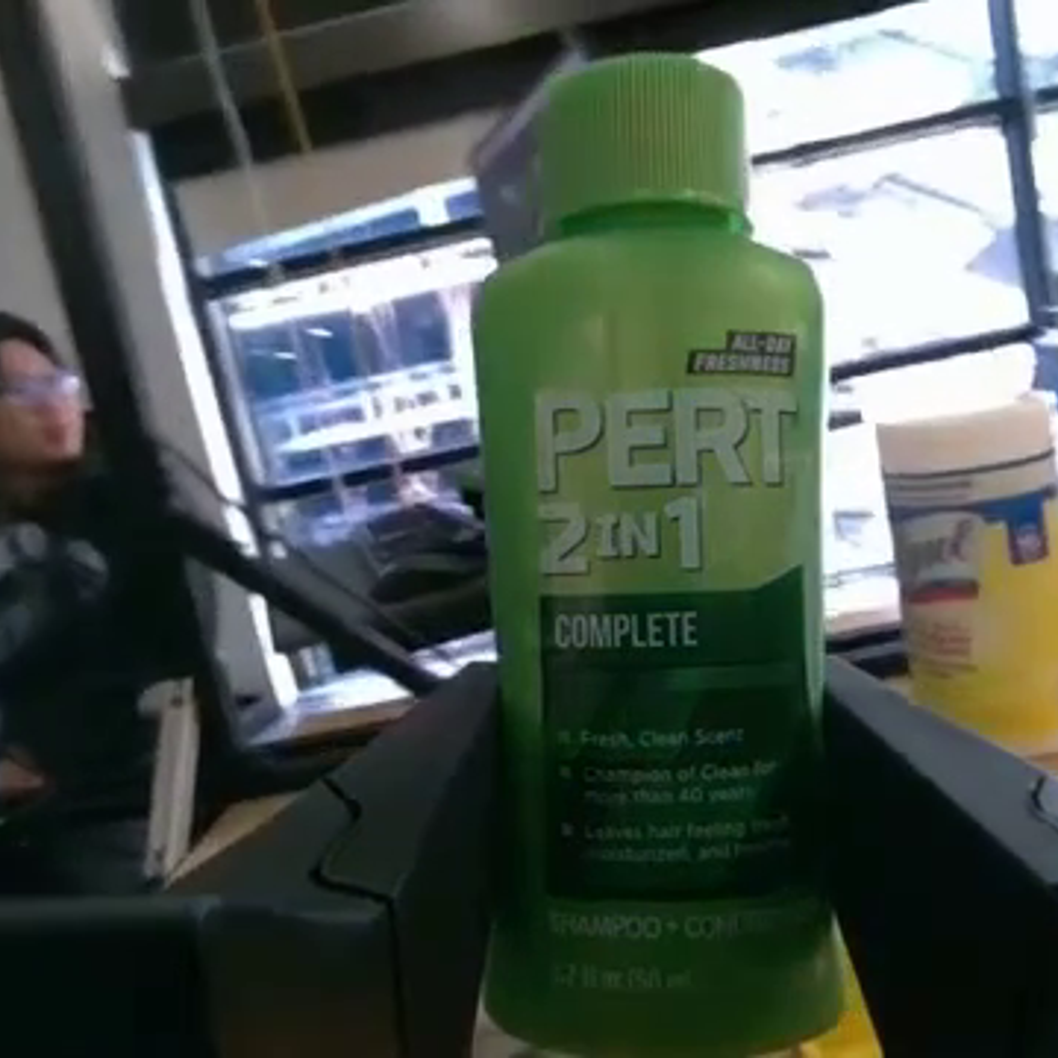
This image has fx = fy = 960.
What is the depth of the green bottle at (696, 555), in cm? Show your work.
Actual size ~ 3.2 cm
Endpoints: (489, 561), (821, 552)
Size in the image = sqrt((821 - 489)**2 + (561 - 552)**2) = 332 px
Depth = focal length * actual size / size in the image = 960 * 3.2 / 332 = 9.3 cm
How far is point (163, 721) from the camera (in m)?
0.729
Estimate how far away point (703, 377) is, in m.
0.086
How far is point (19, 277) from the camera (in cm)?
325.9
